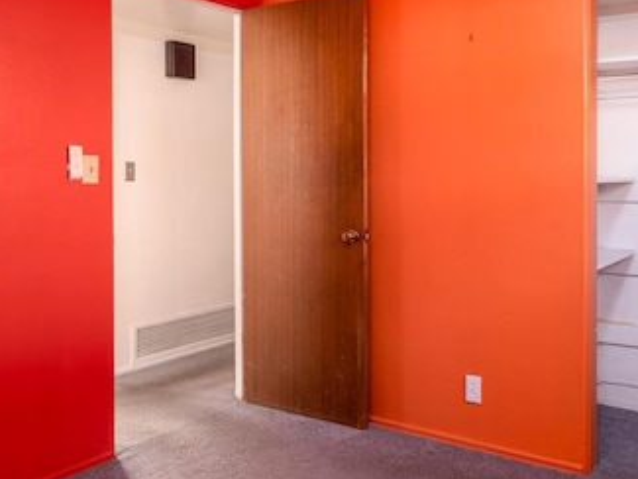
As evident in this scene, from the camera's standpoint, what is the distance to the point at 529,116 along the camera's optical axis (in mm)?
2782

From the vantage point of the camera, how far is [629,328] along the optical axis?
3.52 meters

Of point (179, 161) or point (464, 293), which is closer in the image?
point (464, 293)

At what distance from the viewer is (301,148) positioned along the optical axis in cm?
349

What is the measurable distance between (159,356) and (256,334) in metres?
1.30

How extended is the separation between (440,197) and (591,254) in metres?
0.76

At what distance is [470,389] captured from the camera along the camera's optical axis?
3.09 m

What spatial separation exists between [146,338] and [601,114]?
3.28m

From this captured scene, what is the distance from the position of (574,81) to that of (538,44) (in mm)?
236

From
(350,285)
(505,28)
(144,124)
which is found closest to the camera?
(505,28)

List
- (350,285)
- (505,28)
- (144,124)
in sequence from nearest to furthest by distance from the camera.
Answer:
(505,28) → (350,285) → (144,124)

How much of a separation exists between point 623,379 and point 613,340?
0.71 feet

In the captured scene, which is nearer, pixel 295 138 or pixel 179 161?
pixel 295 138

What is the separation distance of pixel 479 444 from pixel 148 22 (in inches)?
131

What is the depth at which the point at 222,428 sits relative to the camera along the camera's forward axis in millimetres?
3540

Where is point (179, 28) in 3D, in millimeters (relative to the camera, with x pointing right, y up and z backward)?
(-935, 1449, -4665)

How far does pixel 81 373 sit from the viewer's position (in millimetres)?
3143

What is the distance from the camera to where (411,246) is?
325 cm

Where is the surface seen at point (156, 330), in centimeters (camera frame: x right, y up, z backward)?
(-108, -61, -486)

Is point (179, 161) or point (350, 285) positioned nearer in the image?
point (350, 285)

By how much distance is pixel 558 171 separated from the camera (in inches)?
107

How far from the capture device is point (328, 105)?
3345 mm

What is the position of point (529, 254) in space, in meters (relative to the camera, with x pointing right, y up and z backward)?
(0.92, -0.07, -2.85)
